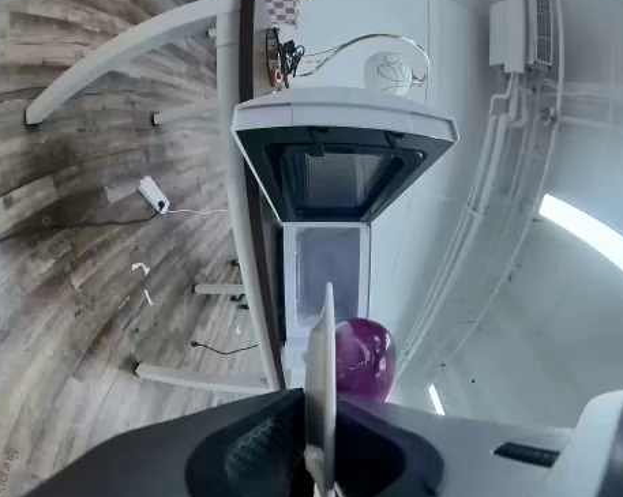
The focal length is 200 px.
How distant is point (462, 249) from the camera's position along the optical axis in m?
2.305

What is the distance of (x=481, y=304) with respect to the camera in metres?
2.391

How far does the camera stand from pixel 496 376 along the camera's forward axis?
1957mm

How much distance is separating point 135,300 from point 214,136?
154.7 centimetres

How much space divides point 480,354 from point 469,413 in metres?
1.068

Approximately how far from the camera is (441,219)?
2498mm

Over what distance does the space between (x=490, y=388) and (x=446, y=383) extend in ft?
3.073

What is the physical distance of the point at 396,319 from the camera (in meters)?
3.353

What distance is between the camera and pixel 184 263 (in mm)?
1253

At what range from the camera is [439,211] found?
8.046 feet

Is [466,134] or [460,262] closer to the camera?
[466,134]

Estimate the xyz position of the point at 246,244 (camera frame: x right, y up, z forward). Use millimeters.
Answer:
(-135, 10, 418)

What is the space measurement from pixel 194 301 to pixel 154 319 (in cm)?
42.2

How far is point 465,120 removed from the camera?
6.325ft

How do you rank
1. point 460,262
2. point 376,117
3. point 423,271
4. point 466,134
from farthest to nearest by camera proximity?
1. point 423,271
2. point 460,262
3. point 466,134
4. point 376,117

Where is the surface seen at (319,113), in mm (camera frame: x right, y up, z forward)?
(7, 127, 180)

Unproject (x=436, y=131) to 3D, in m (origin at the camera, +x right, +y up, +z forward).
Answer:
(0.123, 0.122, 0.179)

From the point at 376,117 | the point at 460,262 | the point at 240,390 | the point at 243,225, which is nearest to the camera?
the point at 376,117

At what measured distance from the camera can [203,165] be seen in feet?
5.041

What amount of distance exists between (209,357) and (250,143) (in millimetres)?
1721

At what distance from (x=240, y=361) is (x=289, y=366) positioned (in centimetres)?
197.3

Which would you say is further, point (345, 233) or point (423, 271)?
point (423, 271)

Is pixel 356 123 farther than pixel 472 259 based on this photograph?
No
